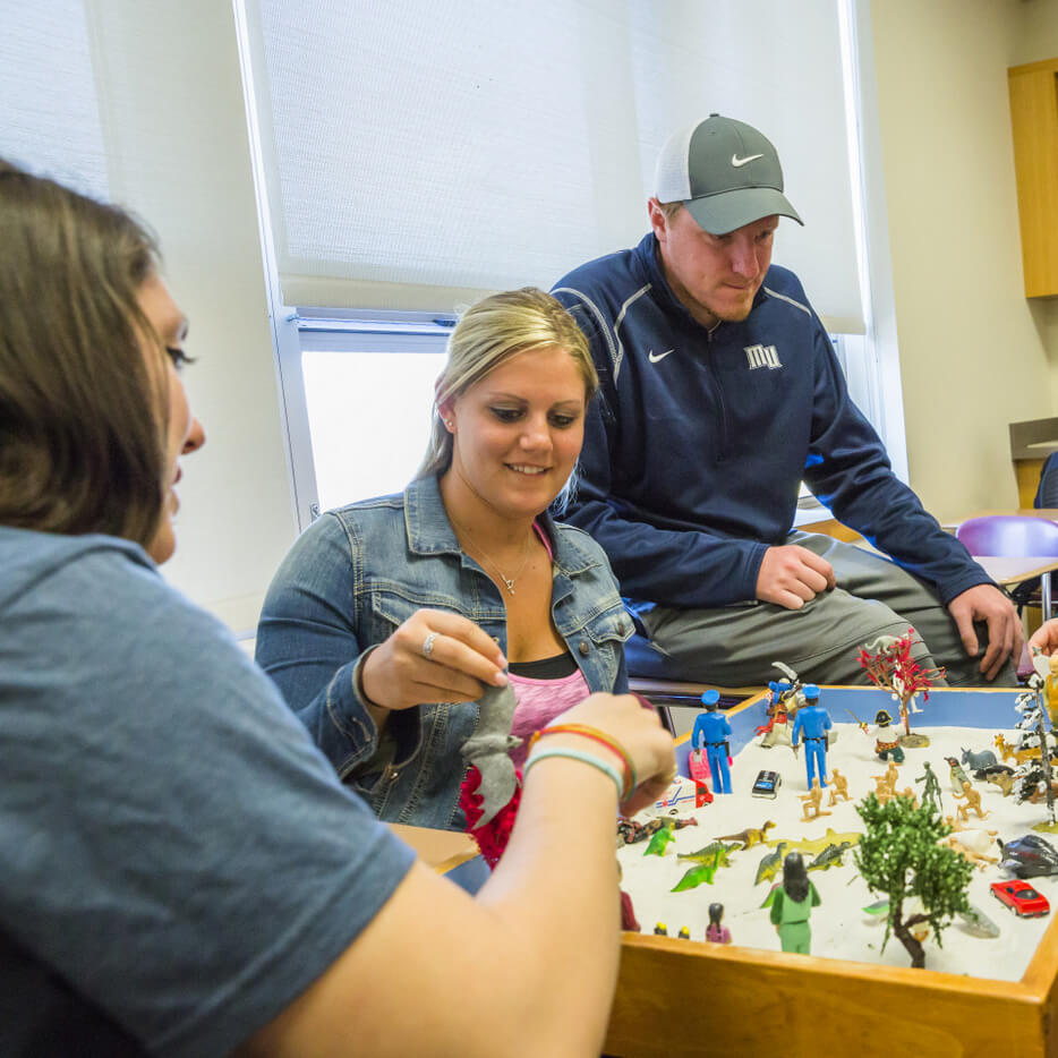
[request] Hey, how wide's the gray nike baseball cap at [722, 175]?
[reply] 0.19m
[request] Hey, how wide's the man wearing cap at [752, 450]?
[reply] 0.50m
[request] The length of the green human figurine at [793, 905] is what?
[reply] 0.09m
